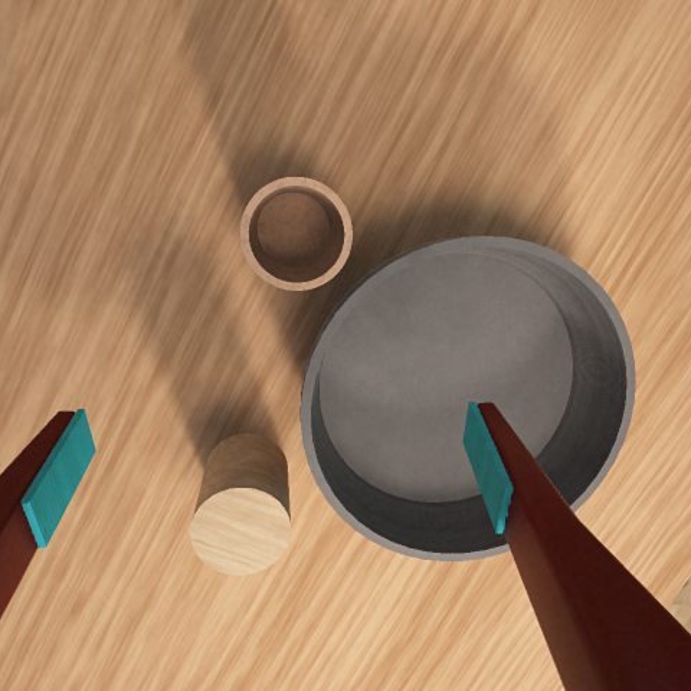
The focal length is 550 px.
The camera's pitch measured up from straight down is 17°.
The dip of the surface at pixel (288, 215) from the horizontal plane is 0°.
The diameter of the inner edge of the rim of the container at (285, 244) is 0.028 m.
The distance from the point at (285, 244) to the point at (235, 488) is 0.084 m.
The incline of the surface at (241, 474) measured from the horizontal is 90°.
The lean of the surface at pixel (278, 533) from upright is 90°.
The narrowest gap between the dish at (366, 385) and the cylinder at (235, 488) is 0.012 m.
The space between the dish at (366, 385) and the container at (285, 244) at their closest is 0.007 m.
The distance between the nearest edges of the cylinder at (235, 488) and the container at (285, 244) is 0.063 m.
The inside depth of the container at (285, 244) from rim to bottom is 0.029 m.
